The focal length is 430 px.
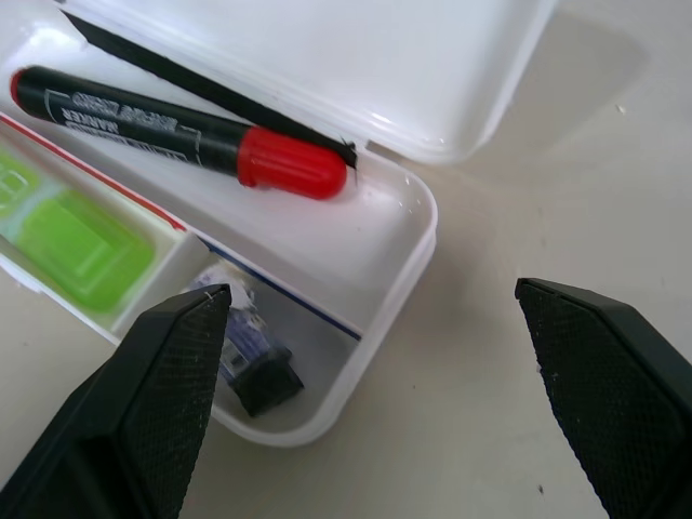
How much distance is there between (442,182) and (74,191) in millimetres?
124

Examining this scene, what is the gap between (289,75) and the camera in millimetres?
142

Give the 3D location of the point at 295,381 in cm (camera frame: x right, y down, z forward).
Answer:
(-1.2, 3.2, 11.3)

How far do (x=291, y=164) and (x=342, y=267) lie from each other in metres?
0.036

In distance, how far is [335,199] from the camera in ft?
0.475

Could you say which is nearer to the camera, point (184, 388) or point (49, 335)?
point (184, 388)

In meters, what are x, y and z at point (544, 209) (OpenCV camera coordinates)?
(0.067, -0.016, 0.141)

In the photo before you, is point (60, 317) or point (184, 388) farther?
point (60, 317)

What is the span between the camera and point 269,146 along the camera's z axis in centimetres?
13.4

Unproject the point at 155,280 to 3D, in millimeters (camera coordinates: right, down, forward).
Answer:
(-57, 7, 130)

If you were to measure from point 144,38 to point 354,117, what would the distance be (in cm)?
8.5

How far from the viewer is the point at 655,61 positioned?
0.506ft

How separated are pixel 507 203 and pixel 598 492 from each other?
9.3 centimetres

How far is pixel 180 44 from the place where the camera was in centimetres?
15.2

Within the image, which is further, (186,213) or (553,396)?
(186,213)

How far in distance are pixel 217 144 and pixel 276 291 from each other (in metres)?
0.050

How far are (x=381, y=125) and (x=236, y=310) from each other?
0.071 metres

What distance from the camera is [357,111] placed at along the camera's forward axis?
0.136 m

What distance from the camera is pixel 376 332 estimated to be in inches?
4.92

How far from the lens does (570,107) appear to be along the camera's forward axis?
0.497 ft

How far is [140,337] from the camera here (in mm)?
68
